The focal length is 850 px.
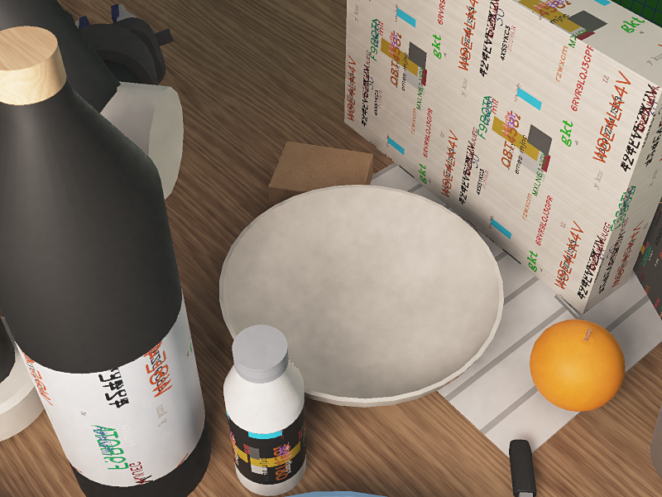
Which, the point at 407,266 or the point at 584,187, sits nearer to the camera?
the point at 584,187

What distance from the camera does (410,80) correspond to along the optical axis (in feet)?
2.218

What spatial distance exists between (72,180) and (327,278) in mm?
326

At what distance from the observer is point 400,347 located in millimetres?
611

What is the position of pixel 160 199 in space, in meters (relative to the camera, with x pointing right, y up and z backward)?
(-0.078, 0.022, -0.387)

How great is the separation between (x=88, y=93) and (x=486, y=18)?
0.272 m

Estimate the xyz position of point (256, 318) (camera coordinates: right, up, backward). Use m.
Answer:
(-0.053, -0.050, -0.611)

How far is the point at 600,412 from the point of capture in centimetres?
57.9

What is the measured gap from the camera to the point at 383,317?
2.064ft

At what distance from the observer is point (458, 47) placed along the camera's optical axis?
611 mm

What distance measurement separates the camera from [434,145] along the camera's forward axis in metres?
0.691

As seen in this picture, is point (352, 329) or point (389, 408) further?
point (352, 329)

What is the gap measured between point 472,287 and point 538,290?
0.064 m

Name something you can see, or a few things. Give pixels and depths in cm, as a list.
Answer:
- bowl (366,291): 64.6 cm
- bottle (94,284): 37.1 cm

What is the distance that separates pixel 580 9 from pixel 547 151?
97 millimetres

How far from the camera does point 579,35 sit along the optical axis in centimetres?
52.2

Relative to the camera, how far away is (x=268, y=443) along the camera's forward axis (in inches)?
19.28

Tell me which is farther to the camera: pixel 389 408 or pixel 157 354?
pixel 389 408
